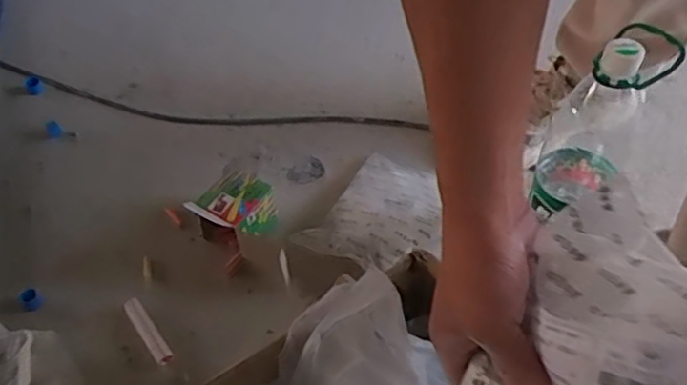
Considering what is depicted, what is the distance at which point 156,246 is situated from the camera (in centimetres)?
84.0

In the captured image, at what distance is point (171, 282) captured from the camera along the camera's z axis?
31.86 inches

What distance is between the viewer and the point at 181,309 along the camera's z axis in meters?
0.78

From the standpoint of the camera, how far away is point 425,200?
80.4 cm

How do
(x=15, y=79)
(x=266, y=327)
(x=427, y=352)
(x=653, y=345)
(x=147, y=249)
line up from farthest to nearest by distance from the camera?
(x=15, y=79) > (x=147, y=249) > (x=266, y=327) > (x=427, y=352) > (x=653, y=345)

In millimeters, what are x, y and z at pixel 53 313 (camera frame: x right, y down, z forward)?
(-369, 154, 752)

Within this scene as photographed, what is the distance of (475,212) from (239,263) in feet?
1.61

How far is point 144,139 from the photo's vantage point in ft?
3.25

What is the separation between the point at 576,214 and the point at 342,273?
415 millimetres

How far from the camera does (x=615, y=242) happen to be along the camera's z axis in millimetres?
385

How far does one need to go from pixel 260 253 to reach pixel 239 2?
0.69m

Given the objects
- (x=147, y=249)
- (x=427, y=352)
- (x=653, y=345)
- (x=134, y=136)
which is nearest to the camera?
(x=653, y=345)

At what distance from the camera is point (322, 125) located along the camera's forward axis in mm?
1008

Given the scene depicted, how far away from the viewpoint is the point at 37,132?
1012mm

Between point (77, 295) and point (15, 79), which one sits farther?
point (15, 79)

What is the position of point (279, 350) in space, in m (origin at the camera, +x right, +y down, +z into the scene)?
(-0.052, 0.127, 0.488)

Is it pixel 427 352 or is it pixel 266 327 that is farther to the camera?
pixel 266 327

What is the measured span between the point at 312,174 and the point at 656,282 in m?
0.64

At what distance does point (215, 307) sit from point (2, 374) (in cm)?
26.0

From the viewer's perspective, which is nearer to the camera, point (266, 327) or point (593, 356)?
point (593, 356)

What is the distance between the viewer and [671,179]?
2.998 ft

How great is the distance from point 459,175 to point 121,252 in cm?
59.8

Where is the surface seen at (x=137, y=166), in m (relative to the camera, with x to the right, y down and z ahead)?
(-0.325, -0.042, 0.948)
